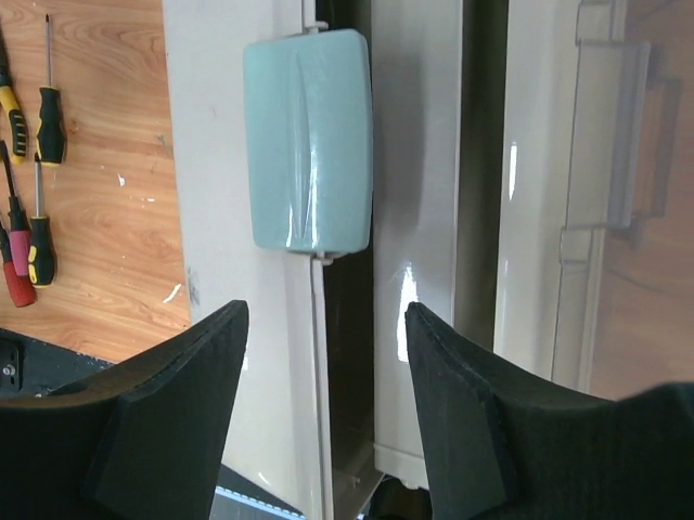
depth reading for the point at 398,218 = 20.4 centimeters
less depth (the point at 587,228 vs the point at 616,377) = the point at 587,228
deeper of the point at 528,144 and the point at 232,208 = the point at 232,208
